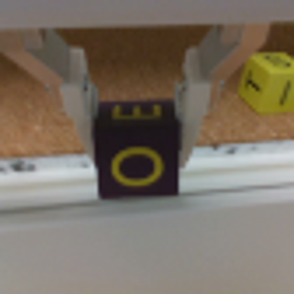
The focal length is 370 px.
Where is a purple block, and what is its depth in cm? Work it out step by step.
Position in the image: (138, 145)
Endpoints: (136, 103), (136, 194)
Span in pixels = 194 − 103 = 91 px
True span ≈ 4.2 cm
Distance from the camera = focal length × true span ÷ span in pixels = 370 × 4.2 ÷ 91 = 17.1 cm
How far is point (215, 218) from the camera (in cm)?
20.5
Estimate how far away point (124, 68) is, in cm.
33.0
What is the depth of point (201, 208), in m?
0.211
